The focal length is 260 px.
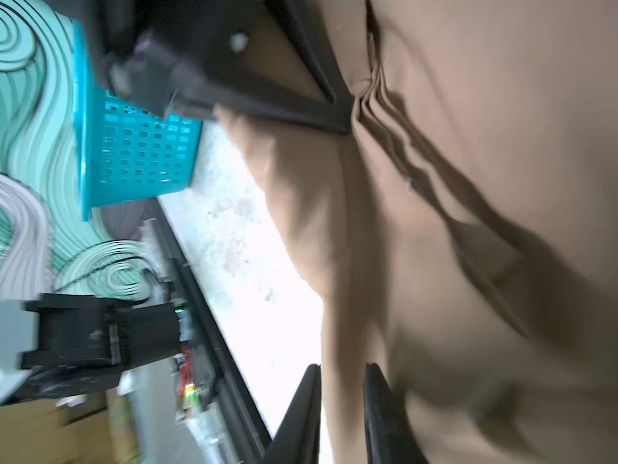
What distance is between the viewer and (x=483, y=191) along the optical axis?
90 millimetres

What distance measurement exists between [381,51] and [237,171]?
0.599 ft

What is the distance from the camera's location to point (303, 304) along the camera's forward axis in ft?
0.633

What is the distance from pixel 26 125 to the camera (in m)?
0.451

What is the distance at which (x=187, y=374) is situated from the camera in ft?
1.172

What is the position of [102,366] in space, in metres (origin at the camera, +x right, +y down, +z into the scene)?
(-0.211, 0.130, 0.291)

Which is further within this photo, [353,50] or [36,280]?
[36,280]

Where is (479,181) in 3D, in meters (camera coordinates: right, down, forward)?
(0.063, -0.017, 0.090)

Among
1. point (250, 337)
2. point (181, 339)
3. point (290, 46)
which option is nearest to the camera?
point (290, 46)

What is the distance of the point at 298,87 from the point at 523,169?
96mm

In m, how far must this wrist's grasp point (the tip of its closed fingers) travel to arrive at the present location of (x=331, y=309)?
0.031

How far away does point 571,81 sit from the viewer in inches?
2.73

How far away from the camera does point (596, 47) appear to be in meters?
0.065

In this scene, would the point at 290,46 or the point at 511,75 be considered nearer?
the point at 511,75

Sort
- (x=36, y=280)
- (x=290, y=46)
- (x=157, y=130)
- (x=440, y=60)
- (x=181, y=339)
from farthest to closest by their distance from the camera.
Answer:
(x=36, y=280)
(x=181, y=339)
(x=157, y=130)
(x=290, y=46)
(x=440, y=60)

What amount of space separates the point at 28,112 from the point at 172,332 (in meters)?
0.405

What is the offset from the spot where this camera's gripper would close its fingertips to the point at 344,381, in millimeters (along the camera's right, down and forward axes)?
(6, 12, 21)

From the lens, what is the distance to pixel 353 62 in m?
0.121

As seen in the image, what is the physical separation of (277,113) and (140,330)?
0.313 metres

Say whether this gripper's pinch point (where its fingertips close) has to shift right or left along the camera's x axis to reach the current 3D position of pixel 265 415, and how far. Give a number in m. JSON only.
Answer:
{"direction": "left", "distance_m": 0.048}

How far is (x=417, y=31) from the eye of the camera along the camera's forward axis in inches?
3.96

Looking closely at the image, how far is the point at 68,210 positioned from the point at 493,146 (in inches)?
26.27

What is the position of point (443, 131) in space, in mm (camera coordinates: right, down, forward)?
(54, -37, 99)

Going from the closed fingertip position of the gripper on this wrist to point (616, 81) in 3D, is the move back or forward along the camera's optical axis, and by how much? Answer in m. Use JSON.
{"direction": "back", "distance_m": 0.032}

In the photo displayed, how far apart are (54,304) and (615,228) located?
0.407 meters

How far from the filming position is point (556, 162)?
0.074 meters

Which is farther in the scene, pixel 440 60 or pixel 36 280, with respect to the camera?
pixel 36 280
